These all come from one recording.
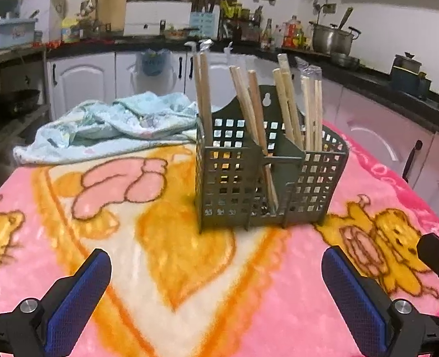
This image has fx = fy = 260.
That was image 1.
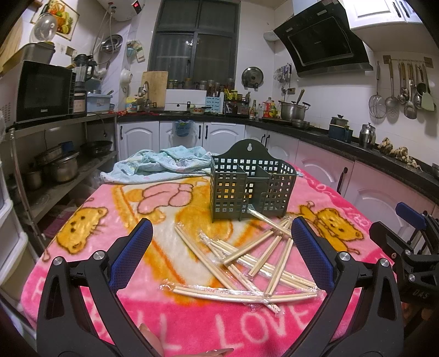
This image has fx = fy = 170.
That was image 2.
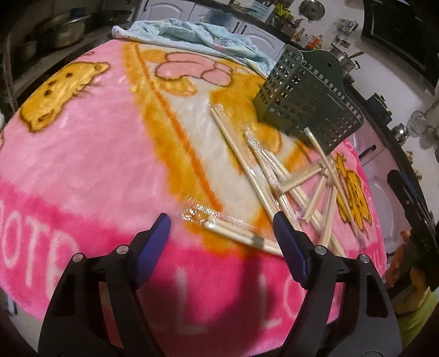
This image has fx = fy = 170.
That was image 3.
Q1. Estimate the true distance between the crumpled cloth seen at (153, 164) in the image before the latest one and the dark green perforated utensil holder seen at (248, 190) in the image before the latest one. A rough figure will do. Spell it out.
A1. Three hundred forty-nine millimetres.

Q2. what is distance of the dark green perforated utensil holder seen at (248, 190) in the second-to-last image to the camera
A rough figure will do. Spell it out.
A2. Three hundred thirty-five millimetres.

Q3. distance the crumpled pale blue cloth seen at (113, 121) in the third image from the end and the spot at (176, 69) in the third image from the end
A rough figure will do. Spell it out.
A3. One thousand thirty-two millimetres.

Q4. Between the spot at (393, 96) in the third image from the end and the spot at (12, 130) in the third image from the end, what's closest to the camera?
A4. The spot at (393, 96) in the third image from the end.

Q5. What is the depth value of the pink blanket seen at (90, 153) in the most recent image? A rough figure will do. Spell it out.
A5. One hundred ten millimetres.

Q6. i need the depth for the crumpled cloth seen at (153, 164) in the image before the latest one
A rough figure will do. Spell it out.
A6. Five hundred thirty-seven millimetres.

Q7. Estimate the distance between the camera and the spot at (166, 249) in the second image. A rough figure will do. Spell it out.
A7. Two hundred fifty-four millimetres.

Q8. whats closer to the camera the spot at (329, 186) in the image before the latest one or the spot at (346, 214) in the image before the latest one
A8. The spot at (346, 214) in the image before the latest one.

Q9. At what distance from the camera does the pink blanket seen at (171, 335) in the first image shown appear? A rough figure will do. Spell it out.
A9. One hundred eighty-six millimetres.

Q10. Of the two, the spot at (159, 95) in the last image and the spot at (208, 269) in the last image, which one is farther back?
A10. The spot at (159, 95) in the last image.

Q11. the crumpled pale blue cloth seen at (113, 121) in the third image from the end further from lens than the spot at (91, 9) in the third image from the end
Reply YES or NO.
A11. NO.

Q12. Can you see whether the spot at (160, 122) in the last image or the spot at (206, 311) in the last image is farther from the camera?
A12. The spot at (160, 122) in the last image.

